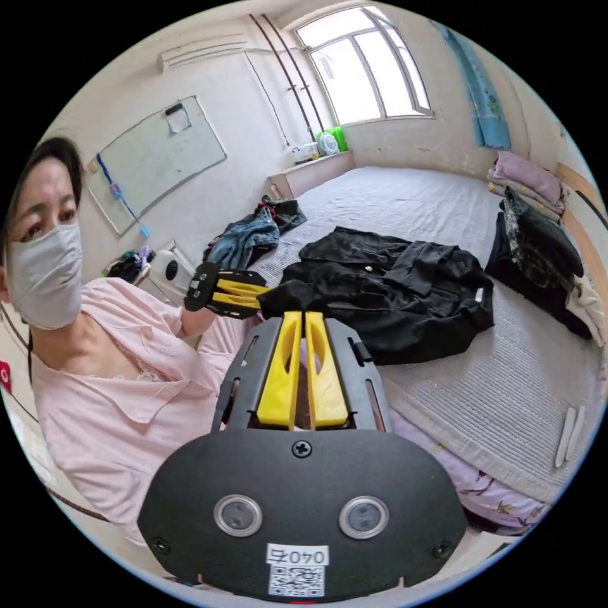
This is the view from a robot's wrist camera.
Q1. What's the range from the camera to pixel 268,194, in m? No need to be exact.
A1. 2.1

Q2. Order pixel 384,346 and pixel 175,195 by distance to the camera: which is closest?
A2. pixel 384,346

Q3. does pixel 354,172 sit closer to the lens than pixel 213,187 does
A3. Nope.

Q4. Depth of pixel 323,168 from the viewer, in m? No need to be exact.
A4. 2.0

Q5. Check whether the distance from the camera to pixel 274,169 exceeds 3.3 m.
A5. Nope.

